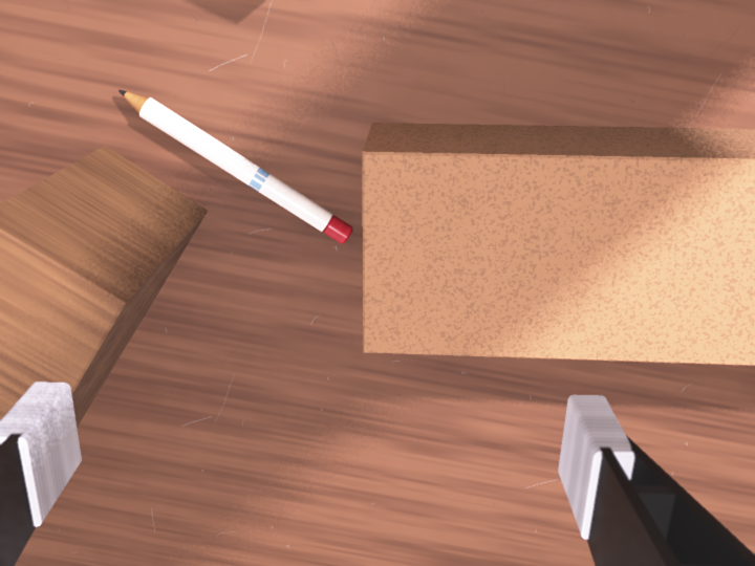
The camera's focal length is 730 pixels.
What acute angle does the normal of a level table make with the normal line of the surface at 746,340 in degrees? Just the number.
0
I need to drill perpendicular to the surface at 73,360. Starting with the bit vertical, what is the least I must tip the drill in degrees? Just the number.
0
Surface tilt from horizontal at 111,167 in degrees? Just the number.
90
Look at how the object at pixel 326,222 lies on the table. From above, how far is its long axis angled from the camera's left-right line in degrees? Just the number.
33
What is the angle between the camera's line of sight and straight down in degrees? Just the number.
24
